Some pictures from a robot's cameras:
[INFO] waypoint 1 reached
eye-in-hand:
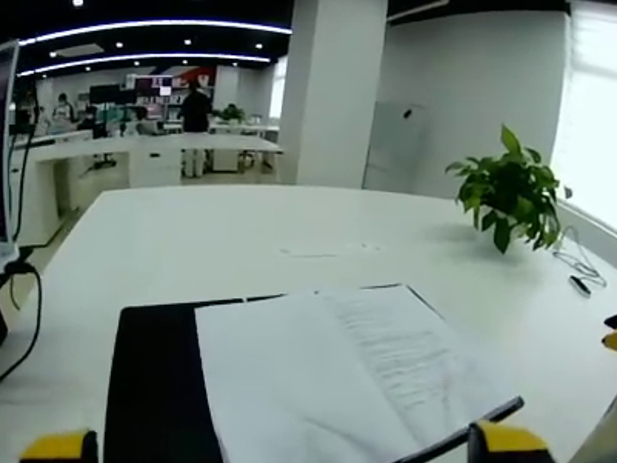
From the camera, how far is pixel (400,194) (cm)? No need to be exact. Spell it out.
one hundred forty-two centimetres
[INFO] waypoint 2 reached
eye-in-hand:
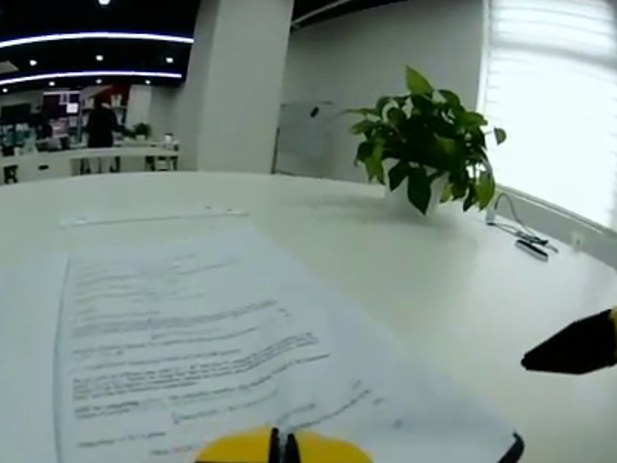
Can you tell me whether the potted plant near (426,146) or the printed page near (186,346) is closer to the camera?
the printed page
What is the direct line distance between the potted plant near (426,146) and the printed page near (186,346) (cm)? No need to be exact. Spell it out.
sixty-six centimetres
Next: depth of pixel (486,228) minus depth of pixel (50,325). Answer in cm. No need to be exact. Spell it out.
seventy-seven centimetres
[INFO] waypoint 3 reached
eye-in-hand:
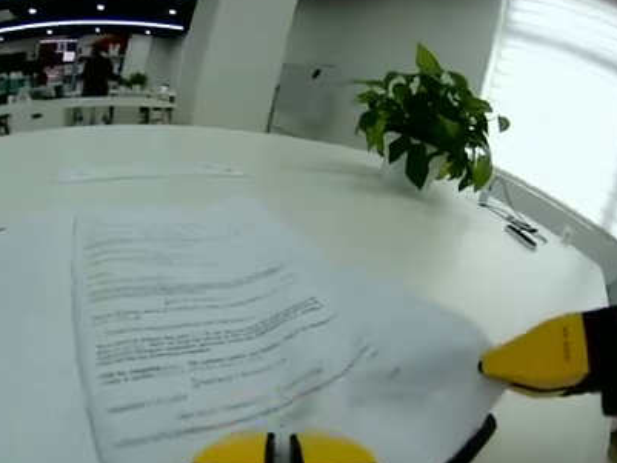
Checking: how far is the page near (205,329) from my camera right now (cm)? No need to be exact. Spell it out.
sixteen centimetres
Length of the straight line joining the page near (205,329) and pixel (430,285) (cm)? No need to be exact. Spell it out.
twenty-three centimetres
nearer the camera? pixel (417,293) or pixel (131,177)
pixel (417,293)
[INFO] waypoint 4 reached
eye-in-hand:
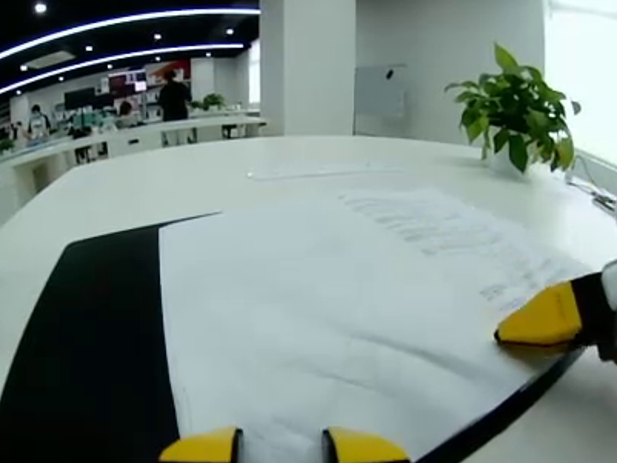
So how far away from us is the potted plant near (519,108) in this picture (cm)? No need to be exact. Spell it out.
sixty-eight centimetres
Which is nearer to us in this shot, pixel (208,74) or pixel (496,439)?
pixel (496,439)
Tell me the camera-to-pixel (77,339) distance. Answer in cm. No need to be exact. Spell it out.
fifteen centimetres
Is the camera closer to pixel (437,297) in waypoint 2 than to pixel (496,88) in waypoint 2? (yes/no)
yes
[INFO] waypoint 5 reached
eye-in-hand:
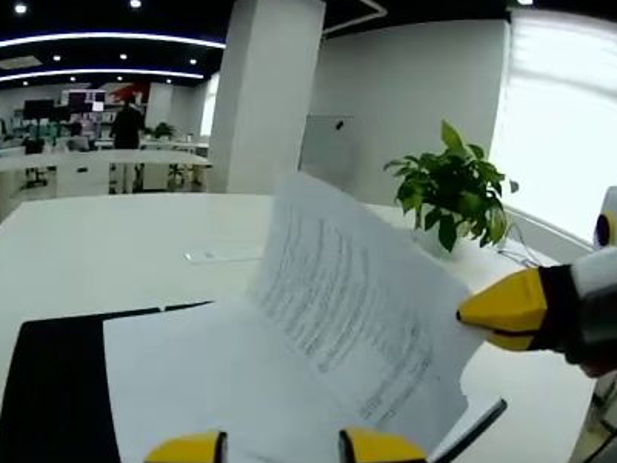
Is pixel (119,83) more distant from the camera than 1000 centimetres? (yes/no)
no
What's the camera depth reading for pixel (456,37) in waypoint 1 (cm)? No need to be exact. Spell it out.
two hundred seventy-nine centimetres
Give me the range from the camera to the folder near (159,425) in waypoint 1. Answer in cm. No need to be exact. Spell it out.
twenty-four centimetres
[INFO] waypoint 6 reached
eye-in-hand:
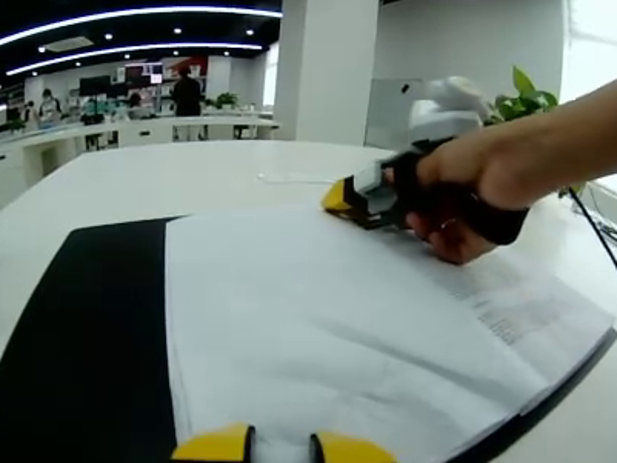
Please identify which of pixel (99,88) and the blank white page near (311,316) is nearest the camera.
the blank white page near (311,316)
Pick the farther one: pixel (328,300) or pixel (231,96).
pixel (231,96)
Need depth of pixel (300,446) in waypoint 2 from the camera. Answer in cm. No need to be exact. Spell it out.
eight centimetres
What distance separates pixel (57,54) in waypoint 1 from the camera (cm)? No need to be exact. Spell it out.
four hundred one centimetres
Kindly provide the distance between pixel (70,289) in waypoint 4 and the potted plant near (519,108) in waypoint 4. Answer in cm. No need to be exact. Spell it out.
ninety-six centimetres
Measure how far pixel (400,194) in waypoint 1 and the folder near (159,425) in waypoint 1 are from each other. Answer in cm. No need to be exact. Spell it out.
one hundred thirty-five centimetres
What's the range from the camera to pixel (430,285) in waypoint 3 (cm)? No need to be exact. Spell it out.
thirty-one centimetres
